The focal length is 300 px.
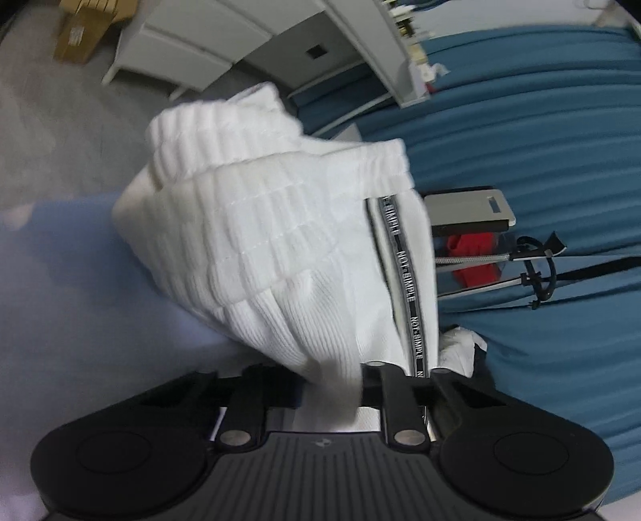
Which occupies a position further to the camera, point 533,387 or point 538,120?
point 533,387

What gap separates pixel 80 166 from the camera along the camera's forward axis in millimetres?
614

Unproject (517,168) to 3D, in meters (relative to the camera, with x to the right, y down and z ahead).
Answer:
(0.960, -0.560, 1.204)

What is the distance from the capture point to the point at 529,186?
1189 mm

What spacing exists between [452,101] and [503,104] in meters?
0.285

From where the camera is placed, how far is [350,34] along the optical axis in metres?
0.792

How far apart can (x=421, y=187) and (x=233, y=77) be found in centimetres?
115.2

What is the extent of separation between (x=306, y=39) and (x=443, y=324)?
5.467 feet

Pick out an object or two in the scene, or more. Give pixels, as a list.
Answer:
- white trousers (289, 249)

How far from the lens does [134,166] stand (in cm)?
78.9

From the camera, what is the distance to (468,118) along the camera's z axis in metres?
1.271

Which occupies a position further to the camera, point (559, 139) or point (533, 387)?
point (533, 387)

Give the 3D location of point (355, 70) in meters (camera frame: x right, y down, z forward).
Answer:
(0.177, -1.239, 1.445)

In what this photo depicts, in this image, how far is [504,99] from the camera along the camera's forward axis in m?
1.148

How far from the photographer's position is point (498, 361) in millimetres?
1381

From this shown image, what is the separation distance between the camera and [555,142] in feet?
3.498

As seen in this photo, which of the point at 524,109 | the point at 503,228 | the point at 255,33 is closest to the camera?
the point at 255,33

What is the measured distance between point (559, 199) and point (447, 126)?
0.704 m
